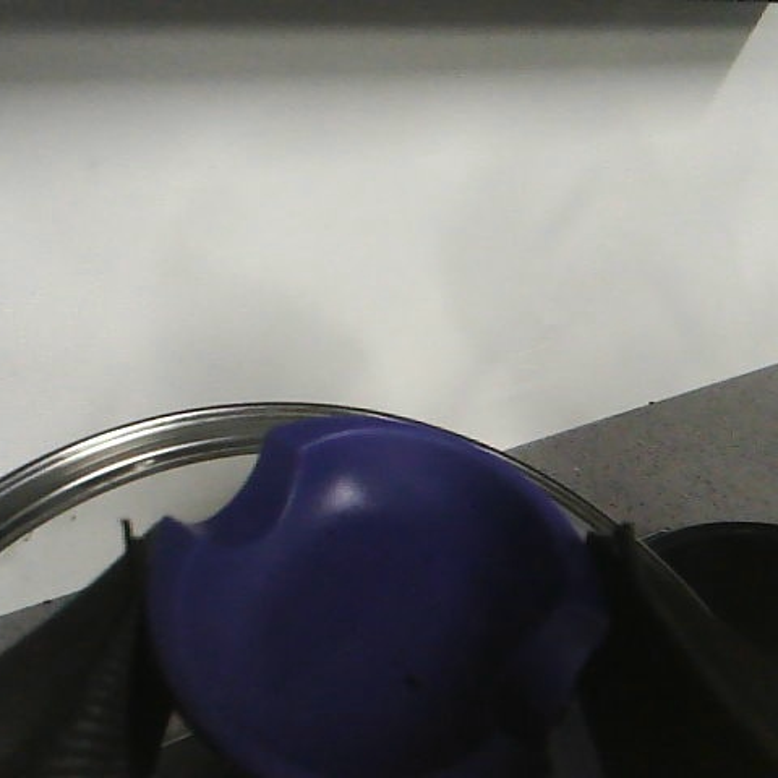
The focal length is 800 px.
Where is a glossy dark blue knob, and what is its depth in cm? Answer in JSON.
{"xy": [386, 607], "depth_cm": 11.0}
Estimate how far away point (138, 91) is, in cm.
29.4
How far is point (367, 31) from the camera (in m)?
0.330
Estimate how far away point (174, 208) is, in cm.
32.4
